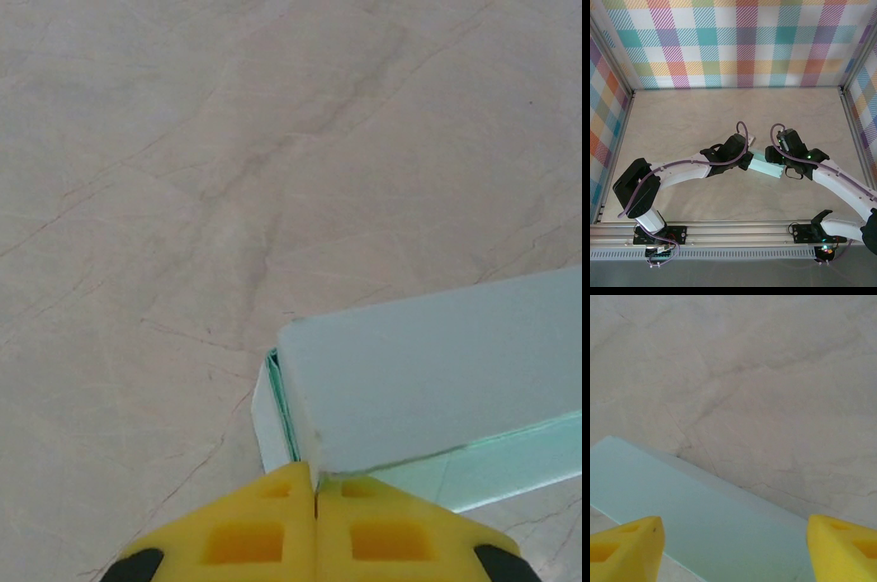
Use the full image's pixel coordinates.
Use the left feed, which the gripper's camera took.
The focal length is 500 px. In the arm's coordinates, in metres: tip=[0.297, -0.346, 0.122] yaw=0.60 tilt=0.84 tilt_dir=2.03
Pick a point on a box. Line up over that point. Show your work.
Box: pixel (510, 368)
Going straight down, the gripper lands at: (273, 498)
Error right in the image ~ 0.035 m
Error up in the image ~ 0.022 m
Image right, in the arm's axes = (cos(yaw), sin(yaw)) = (cos(0.60), sin(0.60)) = (0.825, 0.565)
Image up, in the arm's axes = (-sin(yaw), cos(yaw)) = (-0.565, 0.825)
Move = error right * image right + error up * image up = 0.035 * (0.825, 0.565) + 0.022 * (-0.565, 0.825) = (0.016, 0.038) m
New position = tip + move = (0.297, -0.346) + (0.016, 0.038) = (0.313, -0.308) m
Length of the move = sqrt(0.016**2 + 0.038**2) = 0.041 m
Lined up to begin with (within 0.02 m)? 0.041 >= 0.02, so no
